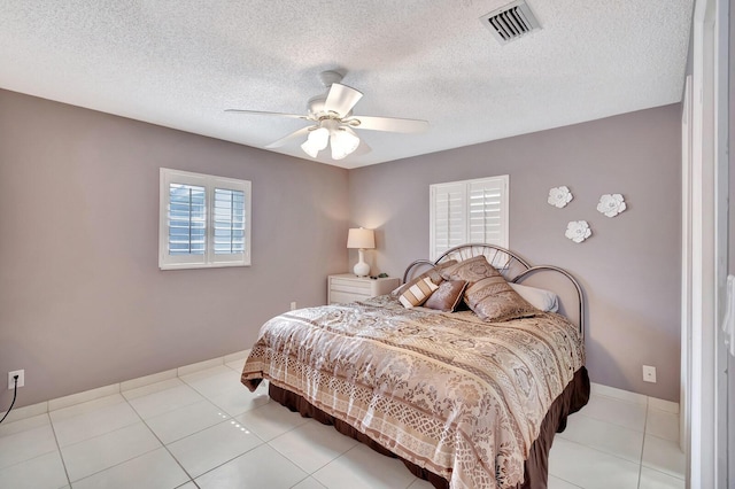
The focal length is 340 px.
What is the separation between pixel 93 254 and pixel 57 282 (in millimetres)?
330

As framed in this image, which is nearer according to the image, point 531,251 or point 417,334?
point 417,334

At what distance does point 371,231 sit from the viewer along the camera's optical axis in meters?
4.73

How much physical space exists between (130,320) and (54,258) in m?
0.80

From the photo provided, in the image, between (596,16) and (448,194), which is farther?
(448,194)

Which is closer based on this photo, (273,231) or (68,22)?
(68,22)

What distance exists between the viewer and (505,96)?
2.66 m

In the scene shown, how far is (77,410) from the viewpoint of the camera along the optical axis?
2791 mm

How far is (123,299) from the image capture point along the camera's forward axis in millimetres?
3148

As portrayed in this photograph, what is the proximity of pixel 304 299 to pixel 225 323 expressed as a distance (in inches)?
43.3

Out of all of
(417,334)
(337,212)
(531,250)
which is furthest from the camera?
(337,212)

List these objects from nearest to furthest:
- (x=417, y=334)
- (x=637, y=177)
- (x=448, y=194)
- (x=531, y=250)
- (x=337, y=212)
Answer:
(x=417, y=334) < (x=637, y=177) < (x=531, y=250) < (x=448, y=194) < (x=337, y=212)

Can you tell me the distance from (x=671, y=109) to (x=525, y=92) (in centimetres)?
130

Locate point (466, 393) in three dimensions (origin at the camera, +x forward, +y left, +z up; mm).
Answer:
(1625, -479, -717)

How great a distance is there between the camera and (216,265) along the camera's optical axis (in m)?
3.73

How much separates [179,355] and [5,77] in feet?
8.70

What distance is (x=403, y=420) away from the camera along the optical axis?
5.95ft

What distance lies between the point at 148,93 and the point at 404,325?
106 inches

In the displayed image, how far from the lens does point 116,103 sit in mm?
2838

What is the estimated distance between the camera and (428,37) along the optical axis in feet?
6.24

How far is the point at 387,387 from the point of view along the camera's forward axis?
6.29ft

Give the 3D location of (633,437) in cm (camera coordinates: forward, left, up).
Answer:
(238, -187, -136)

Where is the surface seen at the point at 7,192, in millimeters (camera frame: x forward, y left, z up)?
(2590, 2764, 401)
